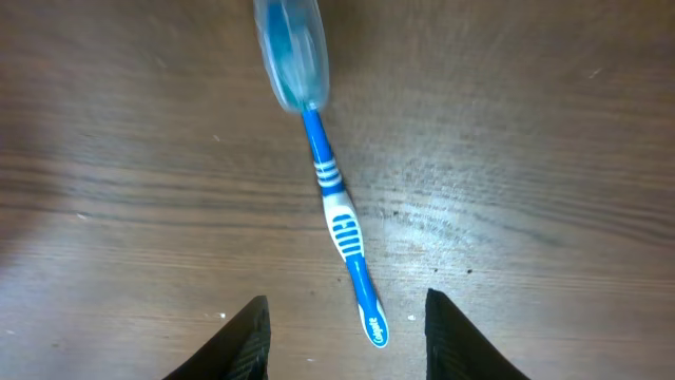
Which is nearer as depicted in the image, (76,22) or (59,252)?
(76,22)

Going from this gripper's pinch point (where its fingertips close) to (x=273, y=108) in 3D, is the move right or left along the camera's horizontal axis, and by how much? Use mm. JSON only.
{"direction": "left", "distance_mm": 22}

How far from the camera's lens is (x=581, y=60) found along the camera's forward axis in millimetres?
118

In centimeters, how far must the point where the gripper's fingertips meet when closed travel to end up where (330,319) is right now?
10.7

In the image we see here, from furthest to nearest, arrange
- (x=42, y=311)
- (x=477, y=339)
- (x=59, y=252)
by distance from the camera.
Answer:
(x=42, y=311) > (x=59, y=252) > (x=477, y=339)

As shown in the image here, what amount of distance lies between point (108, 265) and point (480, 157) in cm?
18.2

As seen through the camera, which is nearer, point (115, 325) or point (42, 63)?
point (42, 63)

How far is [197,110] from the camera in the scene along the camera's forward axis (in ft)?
0.414

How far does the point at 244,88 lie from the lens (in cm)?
12.2

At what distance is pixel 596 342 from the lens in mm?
210

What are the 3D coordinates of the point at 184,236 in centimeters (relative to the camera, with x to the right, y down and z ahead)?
(-7.0, 2.3, 15.9)

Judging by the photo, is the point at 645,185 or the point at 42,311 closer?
the point at 645,185

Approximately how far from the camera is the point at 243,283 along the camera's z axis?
0.582 feet

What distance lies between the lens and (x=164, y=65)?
0.118m

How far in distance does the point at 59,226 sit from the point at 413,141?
0.163 meters

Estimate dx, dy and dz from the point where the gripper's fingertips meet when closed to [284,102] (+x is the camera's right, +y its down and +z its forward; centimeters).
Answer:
(-1.6, -6.2, 1.4)

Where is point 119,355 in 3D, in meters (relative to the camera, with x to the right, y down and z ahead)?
(-0.135, 0.104, 0.212)

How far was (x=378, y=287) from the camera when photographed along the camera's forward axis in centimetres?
18.0

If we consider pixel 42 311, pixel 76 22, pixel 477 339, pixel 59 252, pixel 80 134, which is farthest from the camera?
pixel 42 311

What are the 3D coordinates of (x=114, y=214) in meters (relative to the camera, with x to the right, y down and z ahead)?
(-0.098, 0.012, 0.152)

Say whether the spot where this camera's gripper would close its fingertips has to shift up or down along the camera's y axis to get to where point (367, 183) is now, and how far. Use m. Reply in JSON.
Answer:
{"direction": "up", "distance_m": 0.037}

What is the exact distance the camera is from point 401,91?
123 mm

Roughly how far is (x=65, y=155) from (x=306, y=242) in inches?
4.14

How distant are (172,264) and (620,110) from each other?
20.5 centimetres

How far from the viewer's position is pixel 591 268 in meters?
0.174

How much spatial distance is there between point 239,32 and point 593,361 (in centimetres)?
28.2

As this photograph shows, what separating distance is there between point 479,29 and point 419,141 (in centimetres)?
4.3
